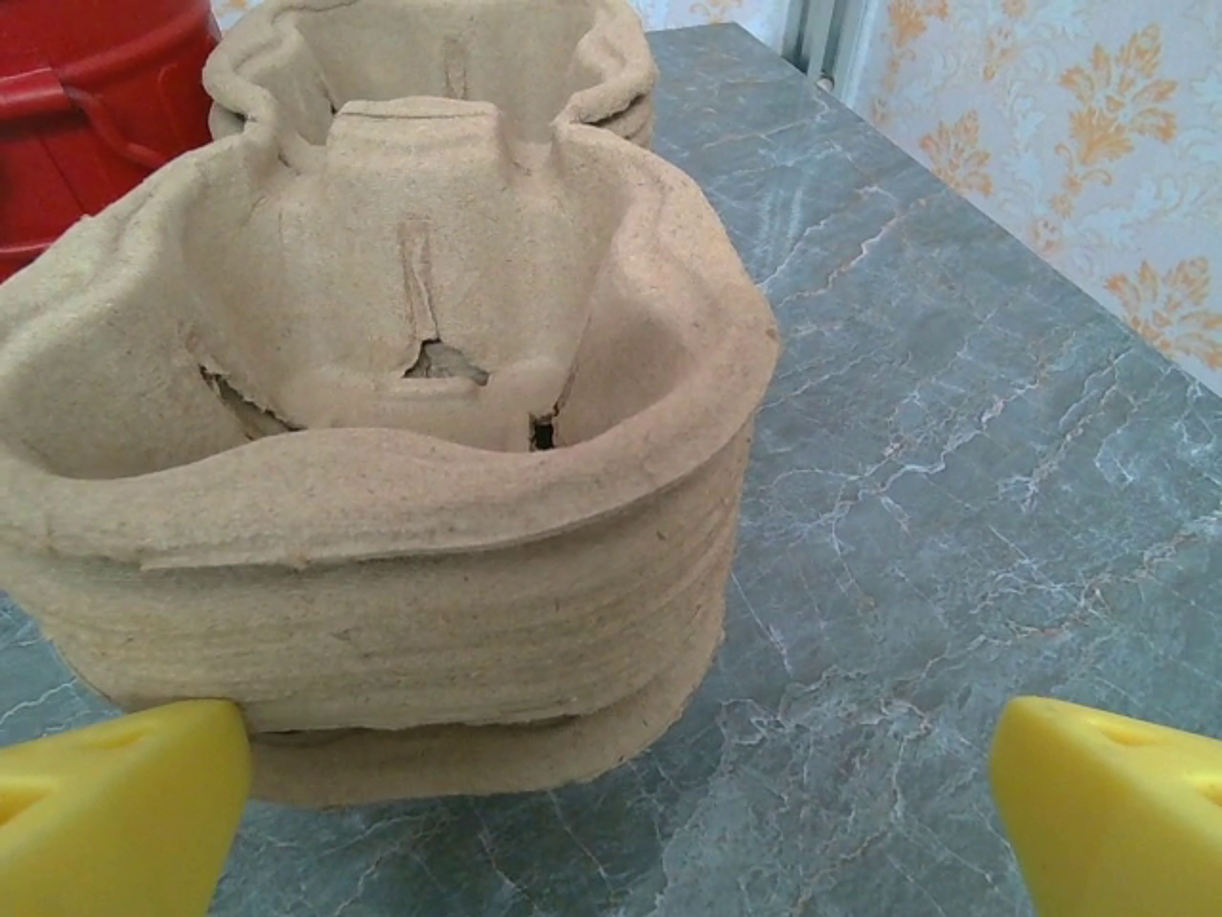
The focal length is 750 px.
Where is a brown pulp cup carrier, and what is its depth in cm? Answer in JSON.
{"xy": [375, 440], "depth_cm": 7.9}
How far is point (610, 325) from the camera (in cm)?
10.7
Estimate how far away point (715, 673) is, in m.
0.17
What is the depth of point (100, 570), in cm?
7.5
